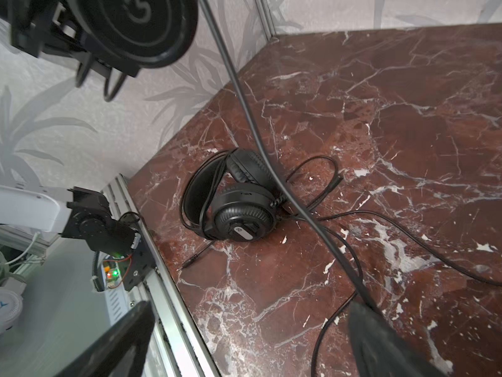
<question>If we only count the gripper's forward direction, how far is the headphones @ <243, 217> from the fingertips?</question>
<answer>18.2 cm</answer>
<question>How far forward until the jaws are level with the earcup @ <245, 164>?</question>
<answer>24.6 cm</answer>
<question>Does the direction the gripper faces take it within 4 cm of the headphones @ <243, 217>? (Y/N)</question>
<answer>N</answer>
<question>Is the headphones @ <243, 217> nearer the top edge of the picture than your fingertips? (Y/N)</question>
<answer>Y</answer>
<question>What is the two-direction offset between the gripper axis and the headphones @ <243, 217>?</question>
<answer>0.2 cm left; 7.5 cm down</answer>
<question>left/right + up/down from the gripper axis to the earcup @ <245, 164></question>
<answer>0.1 cm right; 2.6 cm down</answer>
